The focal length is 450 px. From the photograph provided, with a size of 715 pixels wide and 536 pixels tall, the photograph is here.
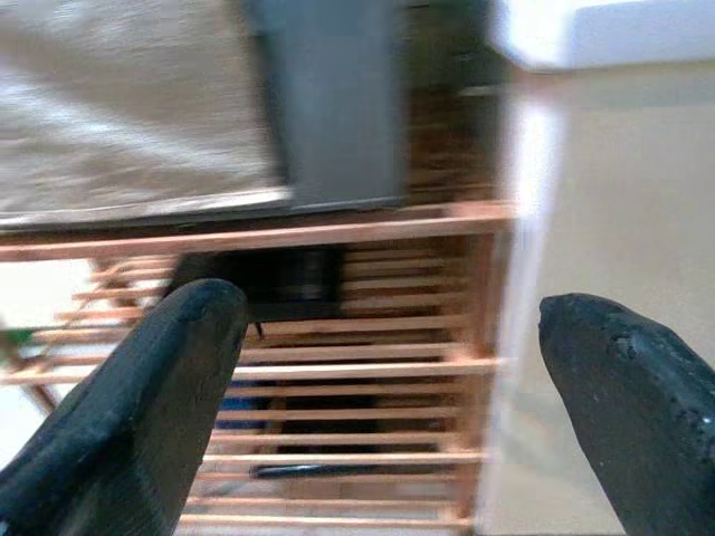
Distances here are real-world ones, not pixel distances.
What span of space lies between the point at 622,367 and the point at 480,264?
385 mm

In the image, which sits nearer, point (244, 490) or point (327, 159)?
point (327, 159)

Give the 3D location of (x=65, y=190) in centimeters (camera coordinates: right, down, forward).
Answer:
(-25.3, -6.0, 39.0)

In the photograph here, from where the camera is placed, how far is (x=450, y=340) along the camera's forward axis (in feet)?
1.810

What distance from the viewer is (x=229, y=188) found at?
0.384 m

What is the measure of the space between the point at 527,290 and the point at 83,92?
40.1 cm

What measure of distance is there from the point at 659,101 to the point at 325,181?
9.63 inches

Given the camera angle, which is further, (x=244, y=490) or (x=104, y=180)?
(x=244, y=490)

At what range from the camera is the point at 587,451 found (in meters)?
0.085

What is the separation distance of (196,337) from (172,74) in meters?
0.317

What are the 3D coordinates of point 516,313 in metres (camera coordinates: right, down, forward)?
(0.153, 0.051, 0.436)

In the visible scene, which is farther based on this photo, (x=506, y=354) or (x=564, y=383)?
(x=506, y=354)

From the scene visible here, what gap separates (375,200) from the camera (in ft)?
1.299

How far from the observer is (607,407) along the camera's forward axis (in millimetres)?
77

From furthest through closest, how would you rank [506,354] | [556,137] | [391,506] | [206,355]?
[391,506], [506,354], [556,137], [206,355]

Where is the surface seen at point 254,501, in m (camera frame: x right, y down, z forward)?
(-0.195, 0.454, 0.845)

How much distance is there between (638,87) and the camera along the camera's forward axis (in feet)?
0.955

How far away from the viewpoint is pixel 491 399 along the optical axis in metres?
0.531

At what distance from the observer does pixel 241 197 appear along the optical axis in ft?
1.273

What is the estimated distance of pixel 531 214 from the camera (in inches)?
14.55

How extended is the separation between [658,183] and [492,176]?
13.6 centimetres

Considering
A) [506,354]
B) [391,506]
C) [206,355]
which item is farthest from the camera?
[391,506]

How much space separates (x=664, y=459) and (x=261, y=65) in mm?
336
